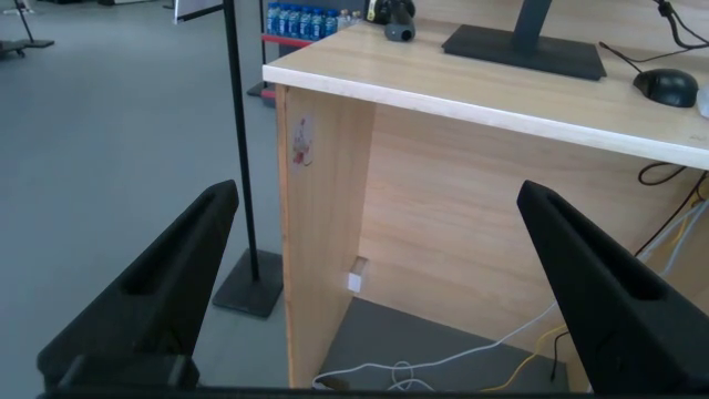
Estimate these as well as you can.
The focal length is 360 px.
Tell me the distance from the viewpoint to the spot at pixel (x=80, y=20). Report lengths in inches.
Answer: 132.8 inches
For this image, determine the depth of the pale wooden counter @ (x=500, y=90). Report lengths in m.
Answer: 0.418 metres
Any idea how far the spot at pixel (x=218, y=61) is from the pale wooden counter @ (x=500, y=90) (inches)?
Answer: 115.1 inches
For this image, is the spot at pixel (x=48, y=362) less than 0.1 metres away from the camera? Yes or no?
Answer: yes
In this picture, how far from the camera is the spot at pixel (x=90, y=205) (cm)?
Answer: 165.1 centimetres
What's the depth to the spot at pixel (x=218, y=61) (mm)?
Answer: 2847 millimetres
